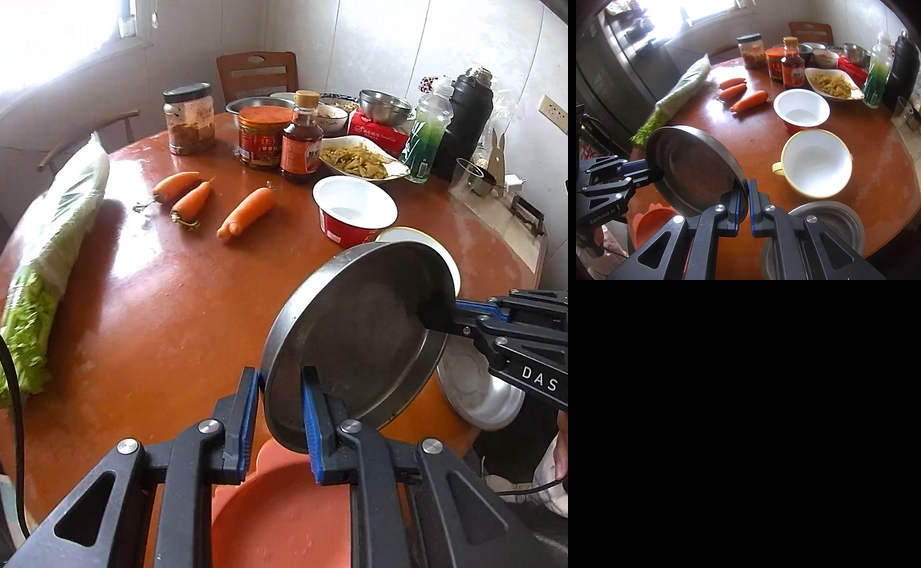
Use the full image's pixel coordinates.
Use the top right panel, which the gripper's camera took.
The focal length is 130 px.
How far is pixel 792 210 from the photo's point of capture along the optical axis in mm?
149

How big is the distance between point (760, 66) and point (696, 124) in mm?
345

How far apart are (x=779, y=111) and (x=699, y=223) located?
223 millimetres

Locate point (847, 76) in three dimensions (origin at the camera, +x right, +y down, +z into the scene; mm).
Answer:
(321, -226, 286)

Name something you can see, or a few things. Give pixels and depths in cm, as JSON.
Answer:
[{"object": "dark steel plate", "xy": [697, 165], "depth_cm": 13.7}, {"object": "handle", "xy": [778, 168], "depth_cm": 19.0}, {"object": "steel bowl", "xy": [835, 217], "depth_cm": 13.7}]

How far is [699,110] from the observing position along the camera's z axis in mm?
389

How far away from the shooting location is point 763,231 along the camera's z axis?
65mm

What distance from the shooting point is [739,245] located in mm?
173

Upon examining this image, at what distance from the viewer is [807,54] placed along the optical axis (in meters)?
0.358

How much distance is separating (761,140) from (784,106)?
88 millimetres

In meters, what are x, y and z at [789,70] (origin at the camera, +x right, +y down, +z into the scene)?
(0.107, -0.193, 0.279)

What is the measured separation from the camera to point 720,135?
30.6cm

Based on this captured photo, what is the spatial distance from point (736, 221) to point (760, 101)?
0.295 meters

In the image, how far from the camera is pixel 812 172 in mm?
208

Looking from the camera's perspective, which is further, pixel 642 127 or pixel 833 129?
pixel 642 127

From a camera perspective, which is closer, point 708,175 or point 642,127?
point 708,175

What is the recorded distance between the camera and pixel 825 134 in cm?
19.2

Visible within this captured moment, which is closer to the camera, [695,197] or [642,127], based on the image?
[695,197]
